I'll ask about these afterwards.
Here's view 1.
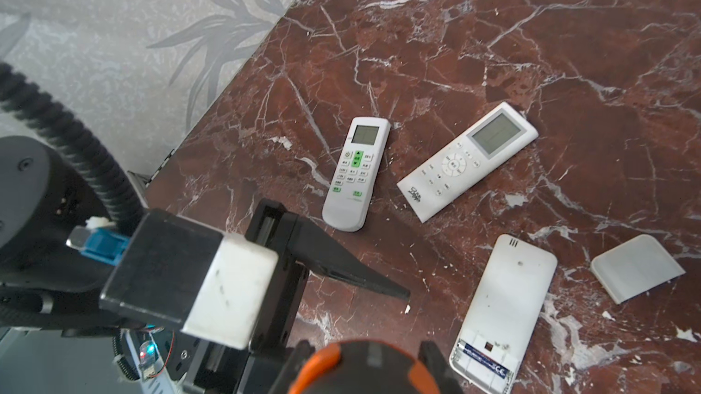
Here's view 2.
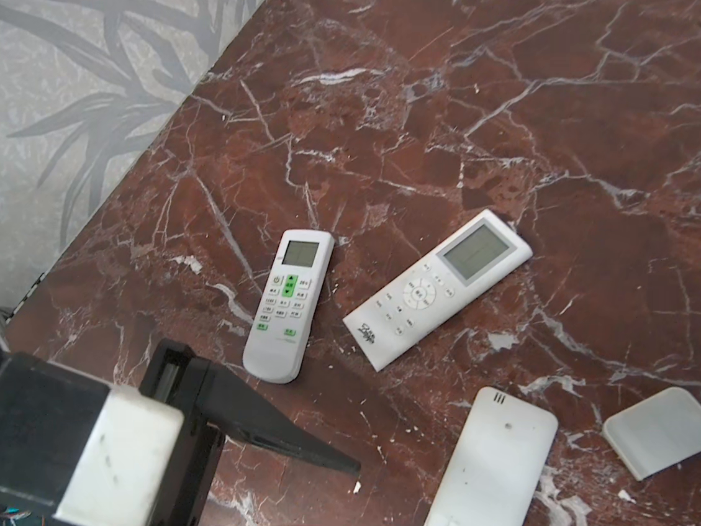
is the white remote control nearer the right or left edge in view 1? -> right
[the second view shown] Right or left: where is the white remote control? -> right
